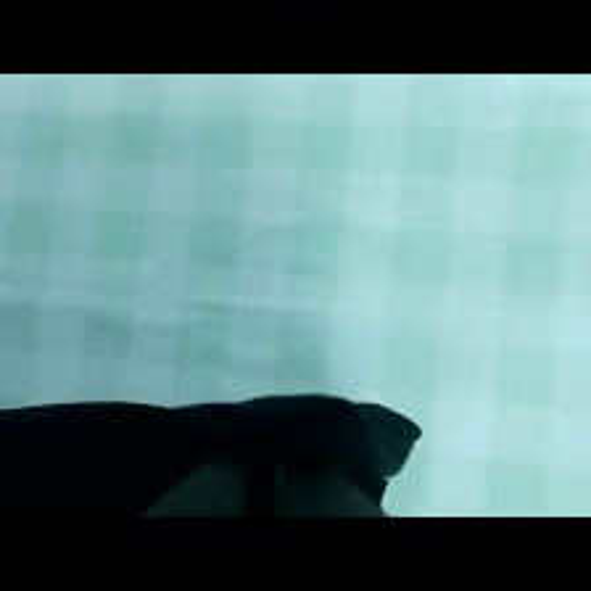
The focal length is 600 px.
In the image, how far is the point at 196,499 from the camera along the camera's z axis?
0.139 m
